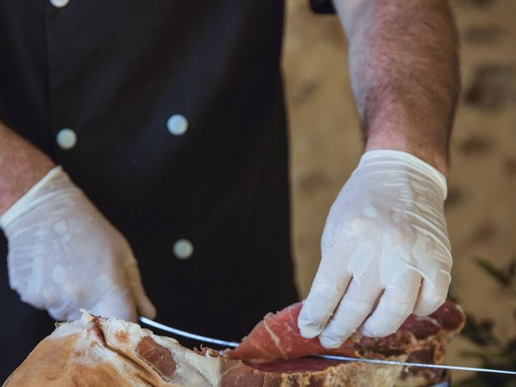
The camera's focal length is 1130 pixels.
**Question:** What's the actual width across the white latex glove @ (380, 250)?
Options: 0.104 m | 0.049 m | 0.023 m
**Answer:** 0.104 m

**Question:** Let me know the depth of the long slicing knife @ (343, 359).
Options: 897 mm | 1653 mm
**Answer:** 897 mm

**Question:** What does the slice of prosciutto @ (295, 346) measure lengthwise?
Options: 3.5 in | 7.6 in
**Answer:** 7.6 in

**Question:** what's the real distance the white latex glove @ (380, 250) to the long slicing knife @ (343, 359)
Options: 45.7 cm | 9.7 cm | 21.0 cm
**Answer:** 9.7 cm

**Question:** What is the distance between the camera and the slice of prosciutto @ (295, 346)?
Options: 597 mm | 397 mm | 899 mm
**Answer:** 899 mm

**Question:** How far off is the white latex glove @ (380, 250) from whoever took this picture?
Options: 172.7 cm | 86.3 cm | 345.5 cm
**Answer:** 86.3 cm

